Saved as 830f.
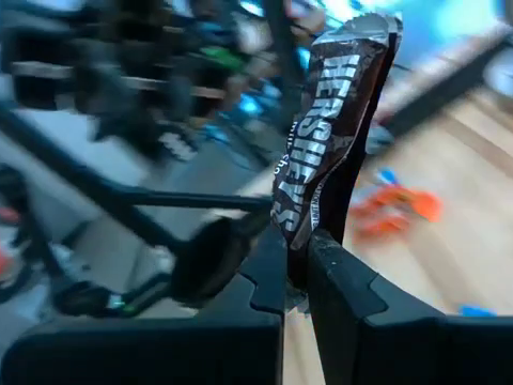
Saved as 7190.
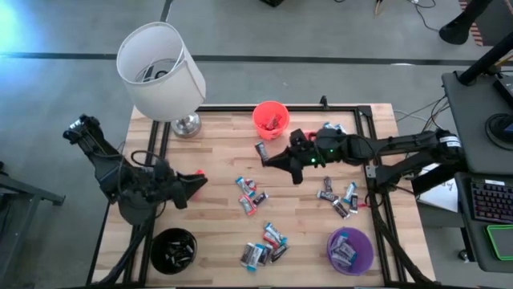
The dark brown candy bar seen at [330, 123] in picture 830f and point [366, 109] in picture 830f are 1.1 centimetres apart.
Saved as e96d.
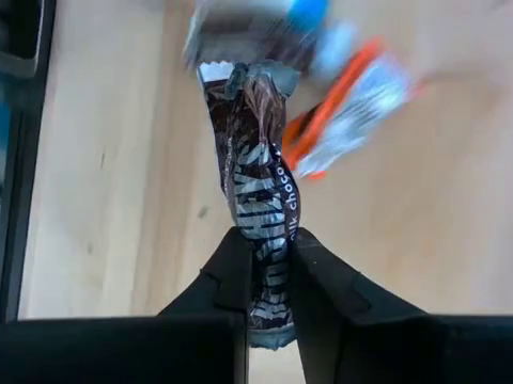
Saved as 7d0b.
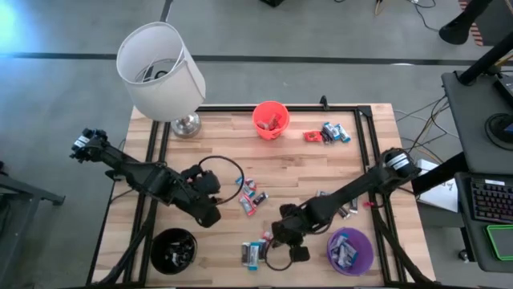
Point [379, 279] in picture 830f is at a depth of 7.1 centimetres.
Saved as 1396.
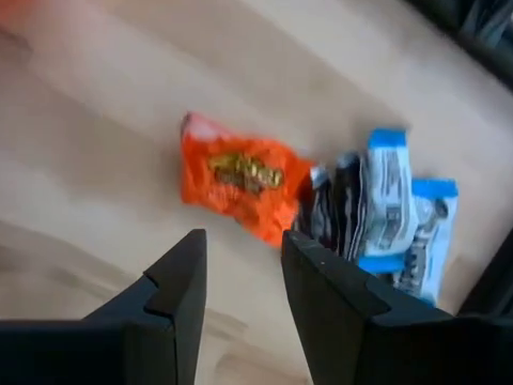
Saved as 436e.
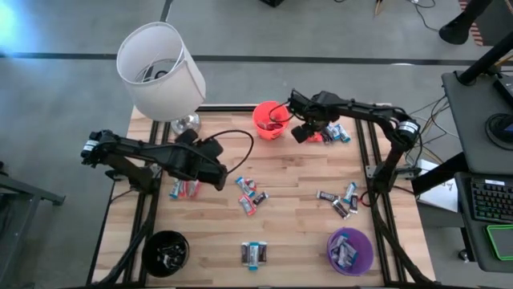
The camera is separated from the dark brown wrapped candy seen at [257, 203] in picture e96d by 9.1 centimetres.
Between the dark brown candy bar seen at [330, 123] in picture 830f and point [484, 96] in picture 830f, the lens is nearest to the dark brown candy bar seen at [330, 123] in picture 830f.
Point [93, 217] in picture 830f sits 460.8 centimetres from the camera.
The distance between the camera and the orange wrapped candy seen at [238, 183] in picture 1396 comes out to 18.6 centimetres.
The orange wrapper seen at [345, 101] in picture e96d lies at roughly 14.1 centimetres from the camera.
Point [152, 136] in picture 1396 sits 18.2 centimetres from the camera.
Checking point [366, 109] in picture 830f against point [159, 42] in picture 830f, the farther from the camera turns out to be point [159, 42] in picture 830f.
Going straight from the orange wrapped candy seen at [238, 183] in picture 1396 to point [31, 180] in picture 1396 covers 10.9 centimetres.
